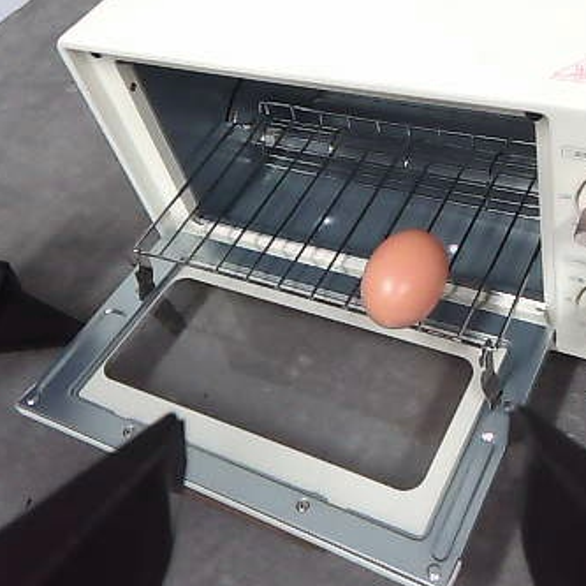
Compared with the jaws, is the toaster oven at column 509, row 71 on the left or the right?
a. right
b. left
a

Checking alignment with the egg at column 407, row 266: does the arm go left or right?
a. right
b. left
a

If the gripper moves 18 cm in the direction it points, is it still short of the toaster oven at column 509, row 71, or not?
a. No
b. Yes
b

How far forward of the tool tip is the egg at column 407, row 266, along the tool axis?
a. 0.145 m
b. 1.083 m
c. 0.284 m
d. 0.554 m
c

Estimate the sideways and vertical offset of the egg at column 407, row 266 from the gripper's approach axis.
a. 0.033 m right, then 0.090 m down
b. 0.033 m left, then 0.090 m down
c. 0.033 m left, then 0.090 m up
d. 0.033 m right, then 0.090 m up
a

